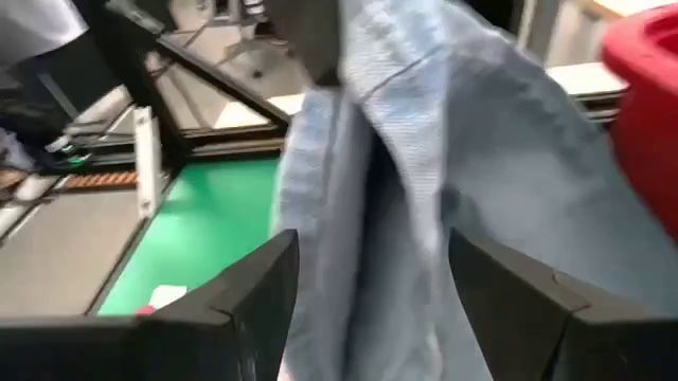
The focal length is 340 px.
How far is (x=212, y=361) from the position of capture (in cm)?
5.1

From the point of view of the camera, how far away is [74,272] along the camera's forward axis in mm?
423

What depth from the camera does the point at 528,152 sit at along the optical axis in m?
0.289

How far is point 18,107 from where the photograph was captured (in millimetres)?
522

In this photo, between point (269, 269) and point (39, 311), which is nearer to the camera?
point (269, 269)

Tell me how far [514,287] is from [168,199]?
505 millimetres

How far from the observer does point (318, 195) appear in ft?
0.359

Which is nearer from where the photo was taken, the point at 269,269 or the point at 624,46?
the point at 269,269

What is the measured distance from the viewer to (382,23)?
0.303 ft

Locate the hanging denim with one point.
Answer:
(360,201)

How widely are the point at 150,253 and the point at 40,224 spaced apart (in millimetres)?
226

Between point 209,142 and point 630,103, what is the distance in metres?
0.527

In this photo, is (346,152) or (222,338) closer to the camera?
(222,338)

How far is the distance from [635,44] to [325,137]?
220mm

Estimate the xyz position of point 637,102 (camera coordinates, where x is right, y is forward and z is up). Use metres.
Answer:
(0.192, 0.219, 0.058)

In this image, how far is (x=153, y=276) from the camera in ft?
1.292

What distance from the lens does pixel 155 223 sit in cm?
46.0

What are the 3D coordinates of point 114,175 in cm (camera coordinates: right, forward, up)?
(-36.7, 56.3, 2.8)
